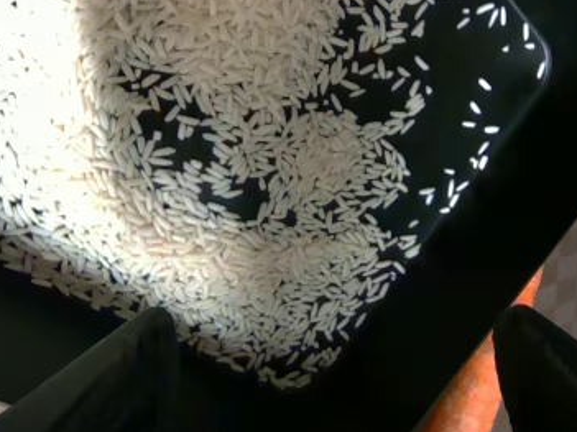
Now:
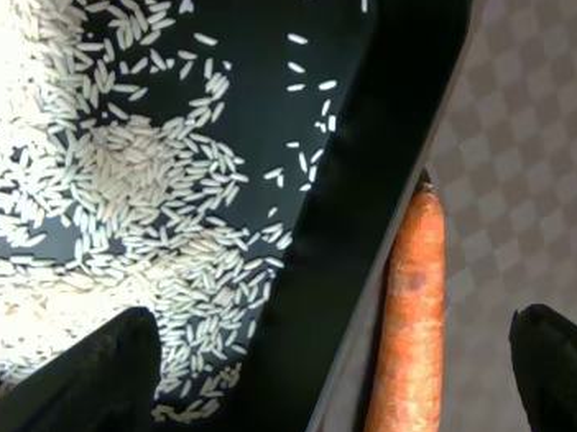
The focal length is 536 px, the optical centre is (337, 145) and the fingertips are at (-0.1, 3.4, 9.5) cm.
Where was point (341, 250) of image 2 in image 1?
[448, 271]
